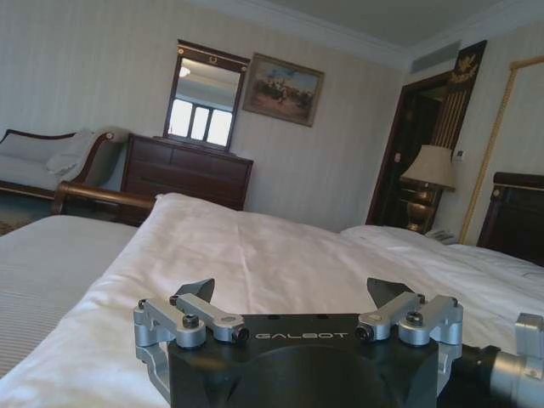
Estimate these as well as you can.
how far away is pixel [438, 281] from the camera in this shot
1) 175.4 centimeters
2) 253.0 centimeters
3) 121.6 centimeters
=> 3
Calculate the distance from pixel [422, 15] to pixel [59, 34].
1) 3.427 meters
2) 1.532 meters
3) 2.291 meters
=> 1
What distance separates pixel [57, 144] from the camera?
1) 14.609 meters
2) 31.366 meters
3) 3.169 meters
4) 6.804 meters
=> 3
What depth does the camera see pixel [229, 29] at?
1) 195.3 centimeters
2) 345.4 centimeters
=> 2
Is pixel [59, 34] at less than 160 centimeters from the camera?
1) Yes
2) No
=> 2
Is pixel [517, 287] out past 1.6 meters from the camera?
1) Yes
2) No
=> 2
